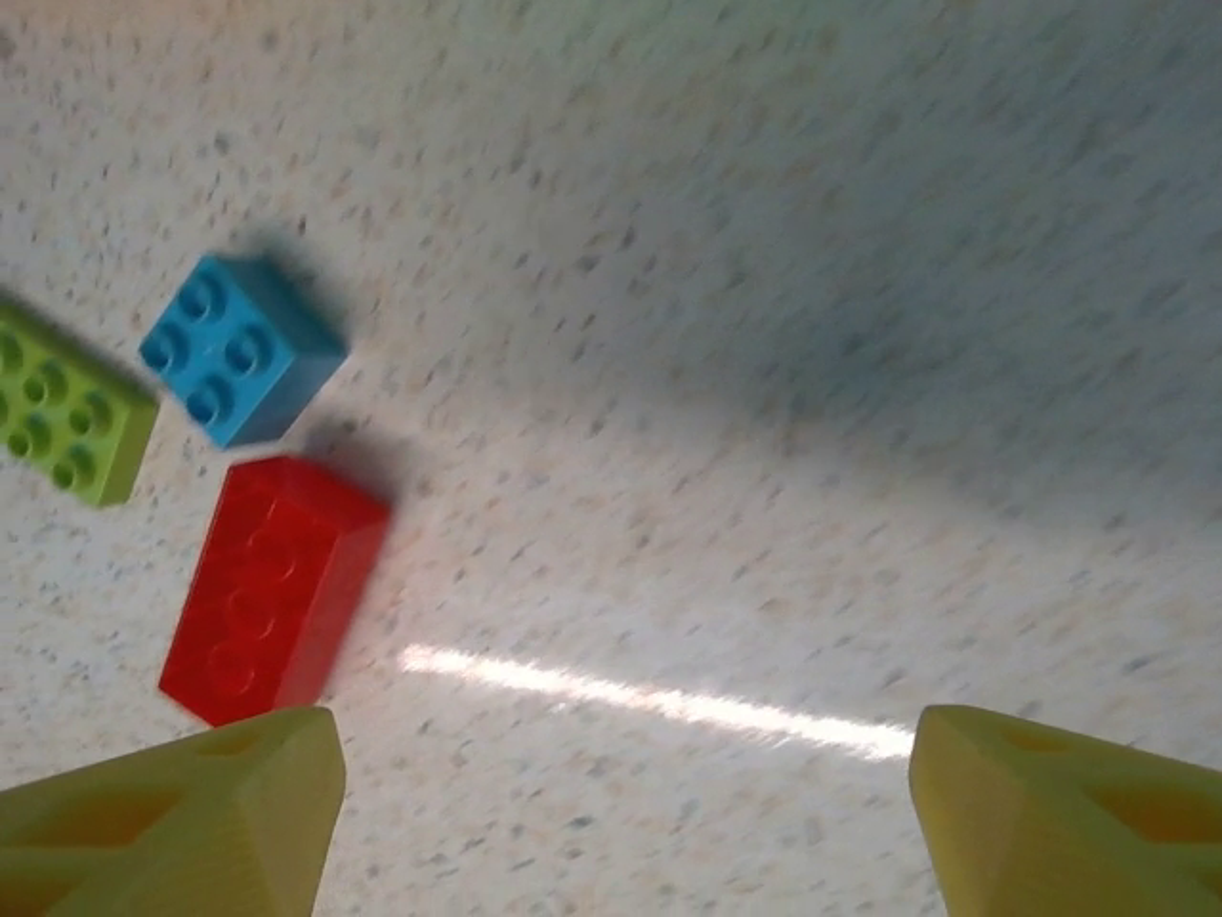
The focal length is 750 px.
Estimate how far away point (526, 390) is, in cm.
16.7
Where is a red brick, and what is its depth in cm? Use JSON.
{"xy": [273, 583], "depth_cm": 16.7}
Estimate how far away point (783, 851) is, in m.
0.166
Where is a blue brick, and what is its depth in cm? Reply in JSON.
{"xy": [241, 348], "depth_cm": 16.2}
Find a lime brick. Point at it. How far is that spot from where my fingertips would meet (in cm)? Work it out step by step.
Where the fingertips would meet: at (624, 743), depth ≈ 9.3 cm
Lime brick: at (67, 411), depth ≈ 18.8 cm
Forward = object depth - fingertip depth = 18.8 - 9.3 = 9.5 cm
Right of the fingertips ≈ -14.0 cm
Down from the fingertips ≈ -4.8 cm
Distance = √(forward² + right² + down²) = √(9.5² + (-14.0)² + (-4.8)²) = 17.6 cm
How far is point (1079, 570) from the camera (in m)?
0.141
